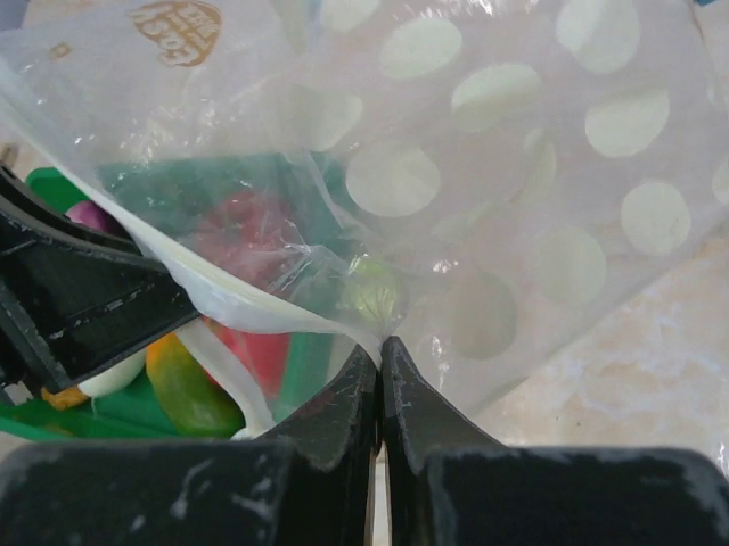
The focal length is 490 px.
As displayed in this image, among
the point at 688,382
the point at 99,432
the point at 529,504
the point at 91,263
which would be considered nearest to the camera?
the point at 529,504

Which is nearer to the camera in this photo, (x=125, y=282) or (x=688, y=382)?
(x=125, y=282)

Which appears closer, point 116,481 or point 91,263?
point 116,481

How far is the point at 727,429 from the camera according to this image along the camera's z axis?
0.26 m

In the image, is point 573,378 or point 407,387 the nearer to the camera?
point 407,387

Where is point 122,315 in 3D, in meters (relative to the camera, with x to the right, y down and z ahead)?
(-0.108, 0.019, 0.226)

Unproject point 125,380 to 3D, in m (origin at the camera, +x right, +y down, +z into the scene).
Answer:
(-0.205, 0.093, 0.436)

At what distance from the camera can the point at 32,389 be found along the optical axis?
0.680 feet

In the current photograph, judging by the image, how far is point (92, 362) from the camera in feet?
0.72

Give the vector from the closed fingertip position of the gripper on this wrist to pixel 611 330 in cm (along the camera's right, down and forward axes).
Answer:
(14.7, 1.4, 14.4)

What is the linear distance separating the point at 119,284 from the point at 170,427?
0.783ft

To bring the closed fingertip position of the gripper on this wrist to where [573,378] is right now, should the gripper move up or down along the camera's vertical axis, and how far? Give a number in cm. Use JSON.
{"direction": "down", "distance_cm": 4.4}

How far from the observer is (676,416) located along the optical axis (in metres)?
0.27

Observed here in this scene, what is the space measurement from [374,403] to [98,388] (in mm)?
405

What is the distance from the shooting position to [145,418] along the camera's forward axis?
17.08 inches

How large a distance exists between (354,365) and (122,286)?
0.15 meters

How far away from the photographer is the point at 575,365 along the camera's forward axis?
0.976ft

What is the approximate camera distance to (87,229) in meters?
0.24

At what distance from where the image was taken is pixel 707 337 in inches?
10.60

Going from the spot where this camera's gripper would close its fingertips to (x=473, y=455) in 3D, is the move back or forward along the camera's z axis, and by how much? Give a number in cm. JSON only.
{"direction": "back", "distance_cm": 11.6}

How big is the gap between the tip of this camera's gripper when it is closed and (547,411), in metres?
0.20

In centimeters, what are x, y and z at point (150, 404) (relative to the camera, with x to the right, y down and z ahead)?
(-18.4, 11.4, 43.6)

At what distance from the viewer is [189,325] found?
248 mm

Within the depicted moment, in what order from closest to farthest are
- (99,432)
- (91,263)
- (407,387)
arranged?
(407,387), (91,263), (99,432)

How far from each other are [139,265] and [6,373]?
0.07 m

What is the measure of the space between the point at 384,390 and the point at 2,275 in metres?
0.17

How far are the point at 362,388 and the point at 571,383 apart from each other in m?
0.24
